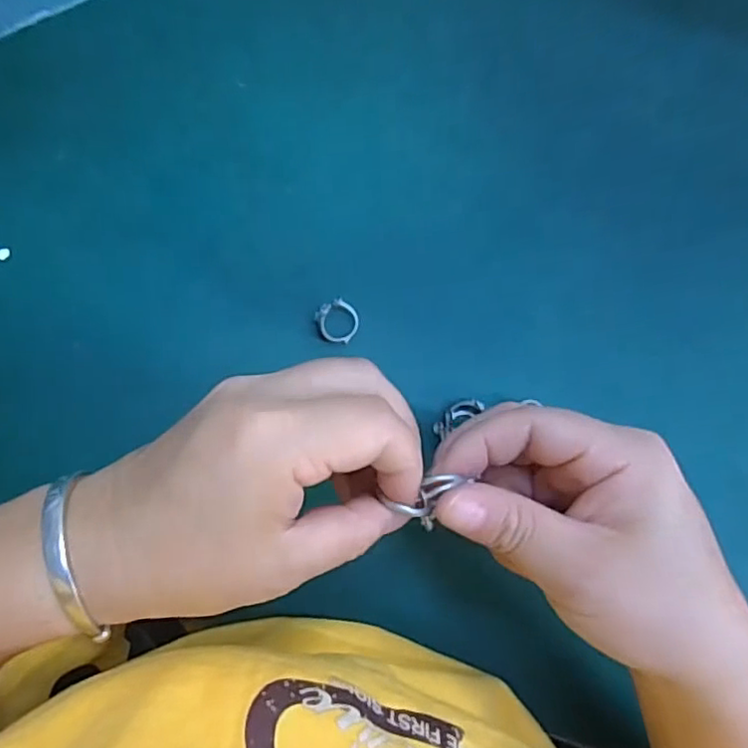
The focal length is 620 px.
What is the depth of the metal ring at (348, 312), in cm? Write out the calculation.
Endpoints: (337, 298), (337, 344)
Physical size: about 2.4 cm
Size in the image = 344 - 298 = 46 px
Depth = focal length * physical size / size in the image = 620 * 2.4 / 46 = 32.3 cm
